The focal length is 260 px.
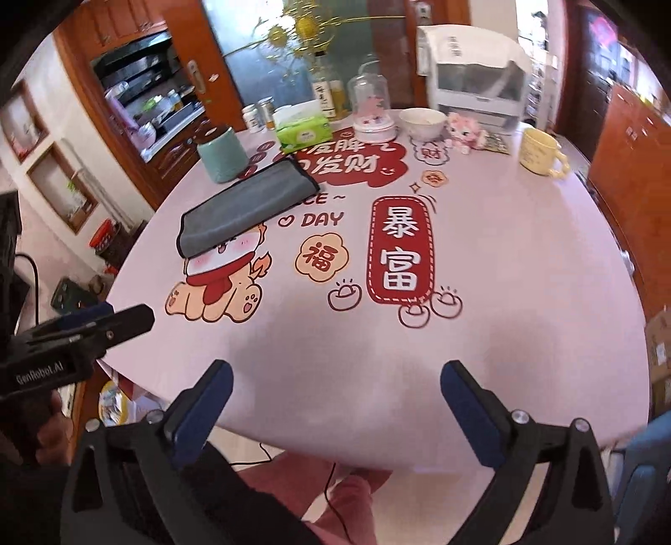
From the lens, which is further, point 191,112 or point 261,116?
point 191,112

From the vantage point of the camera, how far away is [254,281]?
38.3 cm

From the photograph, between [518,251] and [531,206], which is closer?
[518,251]

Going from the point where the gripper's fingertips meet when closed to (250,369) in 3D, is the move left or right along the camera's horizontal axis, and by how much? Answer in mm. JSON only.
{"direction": "left", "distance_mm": 112}

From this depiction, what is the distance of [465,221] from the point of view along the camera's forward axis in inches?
14.43

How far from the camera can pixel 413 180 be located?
44.0 centimetres

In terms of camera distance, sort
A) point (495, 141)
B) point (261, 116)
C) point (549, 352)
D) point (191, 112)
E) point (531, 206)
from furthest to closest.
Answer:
point (191, 112)
point (261, 116)
point (495, 141)
point (531, 206)
point (549, 352)

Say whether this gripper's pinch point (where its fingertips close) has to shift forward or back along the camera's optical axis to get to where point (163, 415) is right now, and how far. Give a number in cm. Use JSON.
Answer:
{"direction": "back", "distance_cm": 6.1}

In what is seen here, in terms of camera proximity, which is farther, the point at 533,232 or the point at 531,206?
the point at 531,206

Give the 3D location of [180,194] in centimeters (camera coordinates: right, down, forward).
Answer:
(-46.6, -28.0, 62.7)

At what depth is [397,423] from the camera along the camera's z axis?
0.244 metres

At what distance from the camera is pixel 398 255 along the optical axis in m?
0.356

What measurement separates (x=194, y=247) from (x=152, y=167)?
1.235 m

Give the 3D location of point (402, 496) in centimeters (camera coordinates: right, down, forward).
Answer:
(25.0, 78.7, 70.5)

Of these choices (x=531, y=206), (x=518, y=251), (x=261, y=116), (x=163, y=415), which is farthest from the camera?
(x=261, y=116)

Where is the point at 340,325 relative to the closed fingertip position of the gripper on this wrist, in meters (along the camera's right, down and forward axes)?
(0.004, 0.011, 0.189)

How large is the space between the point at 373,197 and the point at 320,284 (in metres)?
0.193

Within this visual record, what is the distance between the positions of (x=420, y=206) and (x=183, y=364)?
458 mm

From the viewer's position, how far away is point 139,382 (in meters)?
0.326

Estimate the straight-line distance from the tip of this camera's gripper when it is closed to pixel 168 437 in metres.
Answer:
0.090

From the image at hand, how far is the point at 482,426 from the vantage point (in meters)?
0.072

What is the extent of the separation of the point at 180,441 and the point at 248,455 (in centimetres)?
114.4

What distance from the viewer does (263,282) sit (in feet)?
1.241

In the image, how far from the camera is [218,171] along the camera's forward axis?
54.3 cm

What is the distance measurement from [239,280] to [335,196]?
8.98 inches

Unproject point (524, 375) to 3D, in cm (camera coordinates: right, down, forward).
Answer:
(22.4, 10.5, 23.3)

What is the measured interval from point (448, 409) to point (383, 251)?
0.230 metres
